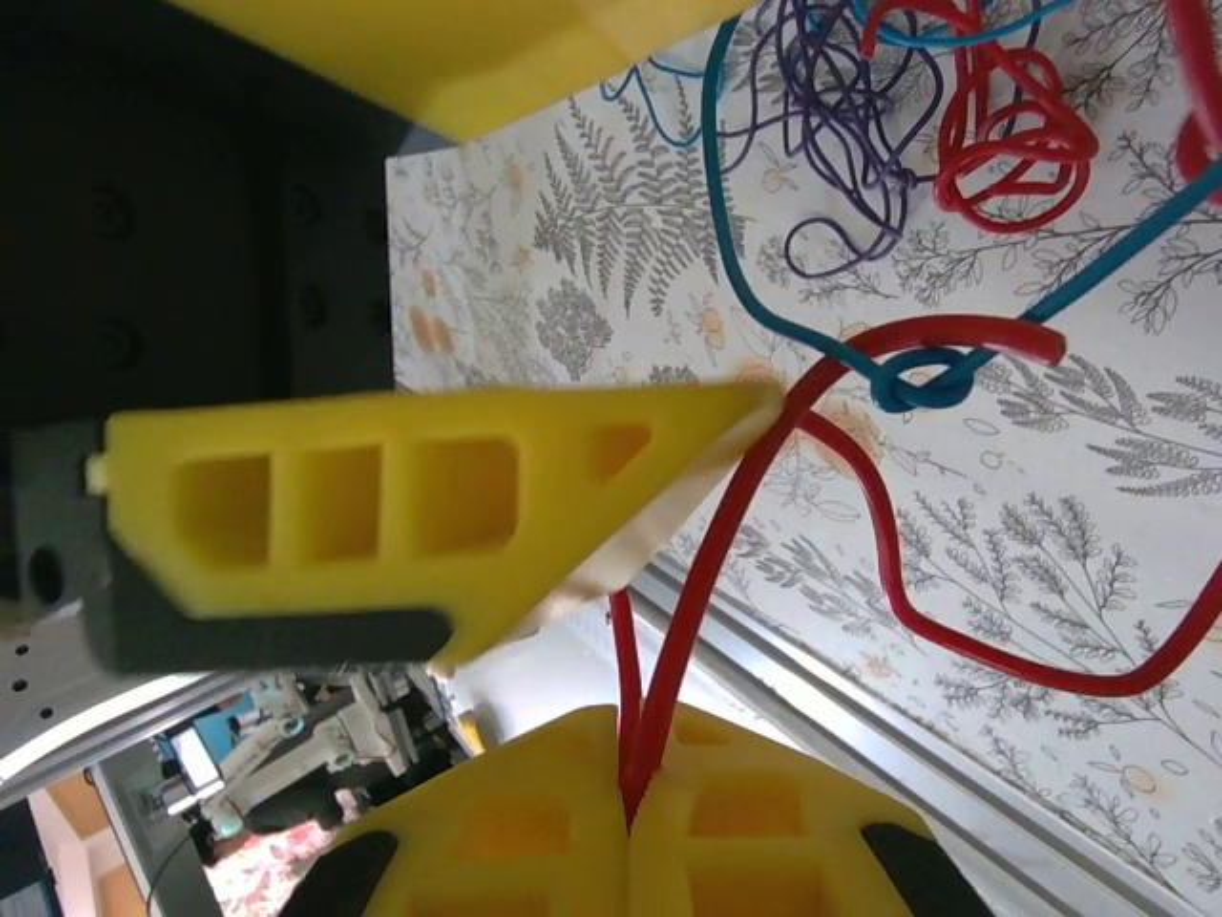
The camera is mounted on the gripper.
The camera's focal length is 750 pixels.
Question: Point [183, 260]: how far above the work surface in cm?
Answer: It's 19.6 centimeters up.

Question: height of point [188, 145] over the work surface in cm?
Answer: It's 19.0 centimeters up.

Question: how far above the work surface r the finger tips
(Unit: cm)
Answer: I'd estimate 17.4 centimeters.

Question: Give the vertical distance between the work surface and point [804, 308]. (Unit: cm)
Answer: It's 0.0 centimeters up.

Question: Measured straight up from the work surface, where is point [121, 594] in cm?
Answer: It's 21.5 centimeters up.

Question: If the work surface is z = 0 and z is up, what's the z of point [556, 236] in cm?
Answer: It's 0.0 centimeters up.

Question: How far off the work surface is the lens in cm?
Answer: It's 20.9 centimeters up.

